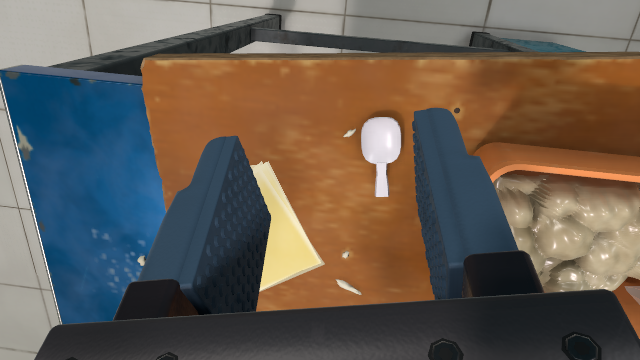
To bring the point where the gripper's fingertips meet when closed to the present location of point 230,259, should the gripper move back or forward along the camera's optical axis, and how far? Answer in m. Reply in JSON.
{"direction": "back", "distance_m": 0.026}

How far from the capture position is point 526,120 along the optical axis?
0.690 ft

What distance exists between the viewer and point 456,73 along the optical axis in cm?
20.4

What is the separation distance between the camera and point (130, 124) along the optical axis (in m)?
0.256

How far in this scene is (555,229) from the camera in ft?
0.614

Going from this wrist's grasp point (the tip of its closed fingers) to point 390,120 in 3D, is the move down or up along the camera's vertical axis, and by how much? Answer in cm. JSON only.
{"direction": "up", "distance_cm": 2.8}

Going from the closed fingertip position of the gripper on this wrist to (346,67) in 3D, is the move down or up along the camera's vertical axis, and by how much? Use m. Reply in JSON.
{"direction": "up", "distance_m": 0.054}

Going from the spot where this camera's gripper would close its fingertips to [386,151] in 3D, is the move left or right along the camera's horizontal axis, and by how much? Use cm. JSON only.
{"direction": "right", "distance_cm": 3.2}

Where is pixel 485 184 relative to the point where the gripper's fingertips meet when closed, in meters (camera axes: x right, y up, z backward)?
(0.031, -0.004, 0.043)

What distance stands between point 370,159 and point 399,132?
22 millimetres

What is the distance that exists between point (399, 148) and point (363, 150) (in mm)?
19

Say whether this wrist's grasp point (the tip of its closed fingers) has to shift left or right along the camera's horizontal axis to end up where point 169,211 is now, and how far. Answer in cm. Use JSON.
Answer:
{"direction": "left", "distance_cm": 4.2}

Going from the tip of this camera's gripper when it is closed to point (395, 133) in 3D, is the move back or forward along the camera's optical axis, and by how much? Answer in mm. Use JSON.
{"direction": "forward", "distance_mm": 86}

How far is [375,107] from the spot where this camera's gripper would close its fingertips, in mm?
94

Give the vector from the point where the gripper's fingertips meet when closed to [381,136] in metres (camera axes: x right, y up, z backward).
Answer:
(0.028, 0.020, -0.089)

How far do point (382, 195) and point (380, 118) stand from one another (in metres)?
0.047

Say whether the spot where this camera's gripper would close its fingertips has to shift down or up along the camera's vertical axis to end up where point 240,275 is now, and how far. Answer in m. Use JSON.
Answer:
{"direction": "down", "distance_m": 0.029}

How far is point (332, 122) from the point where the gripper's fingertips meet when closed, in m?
0.094

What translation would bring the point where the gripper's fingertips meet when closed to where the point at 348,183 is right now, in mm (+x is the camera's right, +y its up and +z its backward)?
(12, -5, -104)

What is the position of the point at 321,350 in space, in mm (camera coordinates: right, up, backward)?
(0, -26, -62)
